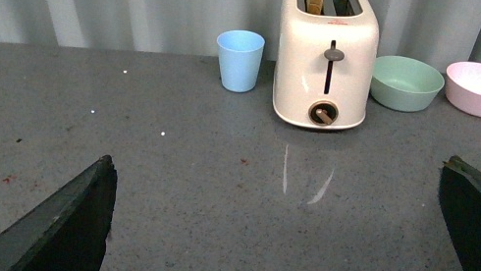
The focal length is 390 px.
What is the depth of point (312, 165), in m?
0.509
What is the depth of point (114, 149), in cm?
52.2
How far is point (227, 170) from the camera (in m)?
0.496
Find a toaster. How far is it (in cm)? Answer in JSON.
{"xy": [327, 50], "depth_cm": 47.9}
